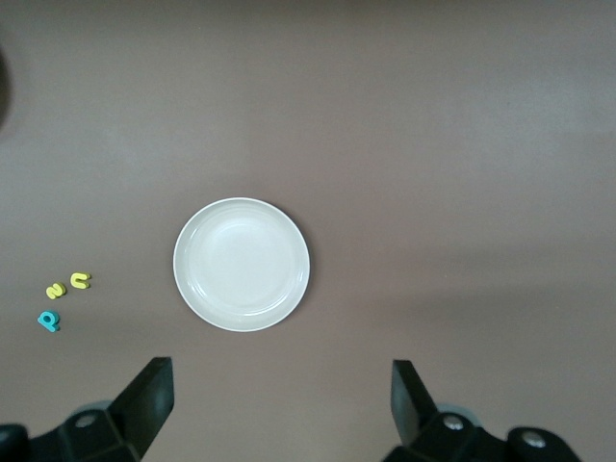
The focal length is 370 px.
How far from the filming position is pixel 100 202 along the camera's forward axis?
555mm

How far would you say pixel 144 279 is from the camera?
22.44 inches

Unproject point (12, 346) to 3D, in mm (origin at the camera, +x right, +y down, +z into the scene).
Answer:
(-475, 181, 587)

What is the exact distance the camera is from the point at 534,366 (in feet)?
1.875

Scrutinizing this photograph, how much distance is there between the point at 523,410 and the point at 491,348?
0.116 meters

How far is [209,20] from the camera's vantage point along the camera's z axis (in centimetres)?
51.8

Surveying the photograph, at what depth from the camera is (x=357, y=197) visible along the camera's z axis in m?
0.547

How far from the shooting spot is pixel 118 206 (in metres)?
0.556

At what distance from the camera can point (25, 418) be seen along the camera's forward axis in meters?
0.603

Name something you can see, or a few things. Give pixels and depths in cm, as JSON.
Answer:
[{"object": "beige plate", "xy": [242, 265], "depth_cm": 55.9}]

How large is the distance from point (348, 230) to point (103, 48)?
43.8 centimetres

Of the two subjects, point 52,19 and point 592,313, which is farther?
point 592,313

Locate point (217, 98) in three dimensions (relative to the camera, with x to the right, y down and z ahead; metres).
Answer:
(-0.134, -0.192, 0.532)

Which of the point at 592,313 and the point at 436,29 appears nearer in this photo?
the point at 436,29

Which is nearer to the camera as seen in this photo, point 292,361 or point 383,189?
point 383,189

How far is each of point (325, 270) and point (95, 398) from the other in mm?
428

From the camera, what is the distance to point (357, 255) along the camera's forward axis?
0.558 metres

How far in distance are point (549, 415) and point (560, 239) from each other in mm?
280
